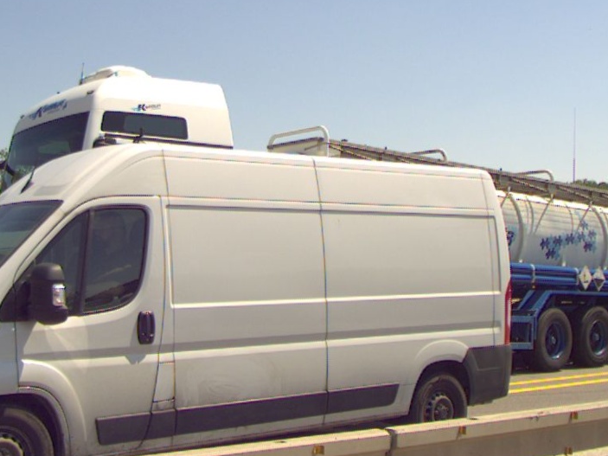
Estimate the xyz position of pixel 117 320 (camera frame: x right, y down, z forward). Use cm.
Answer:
(-125, 59, 556)

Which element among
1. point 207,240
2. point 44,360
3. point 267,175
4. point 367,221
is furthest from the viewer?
point 367,221

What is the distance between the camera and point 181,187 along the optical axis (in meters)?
6.03

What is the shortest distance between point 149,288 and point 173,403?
2.60ft

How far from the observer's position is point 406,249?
24.4 feet

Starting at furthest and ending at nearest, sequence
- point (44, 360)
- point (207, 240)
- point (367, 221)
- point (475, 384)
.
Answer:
1. point (475, 384)
2. point (367, 221)
3. point (207, 240)
4. point (44, 360)

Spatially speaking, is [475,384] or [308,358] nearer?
[308,358]

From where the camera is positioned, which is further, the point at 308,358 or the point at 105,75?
the point at 105,75

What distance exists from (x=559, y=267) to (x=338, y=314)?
917 cm

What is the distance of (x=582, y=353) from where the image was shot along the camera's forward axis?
51.3 ft

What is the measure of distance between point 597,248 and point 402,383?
10.1 m

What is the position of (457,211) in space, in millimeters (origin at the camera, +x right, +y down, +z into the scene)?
(1351, -135, 7923)

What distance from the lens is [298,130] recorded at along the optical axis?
13.0m

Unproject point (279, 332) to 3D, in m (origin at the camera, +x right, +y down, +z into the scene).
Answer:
(-0.20, 0.77, 6.47)

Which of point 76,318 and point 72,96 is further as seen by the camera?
point 72,96

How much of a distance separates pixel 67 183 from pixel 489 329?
4059 millimetres

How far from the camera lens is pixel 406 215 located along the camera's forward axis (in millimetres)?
7514

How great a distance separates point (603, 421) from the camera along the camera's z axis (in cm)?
741

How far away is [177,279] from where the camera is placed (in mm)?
5993

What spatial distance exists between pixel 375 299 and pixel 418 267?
588 mm

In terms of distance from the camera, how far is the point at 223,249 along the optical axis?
20.2ft

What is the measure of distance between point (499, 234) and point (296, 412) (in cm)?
280

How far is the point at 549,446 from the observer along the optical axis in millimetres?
6927
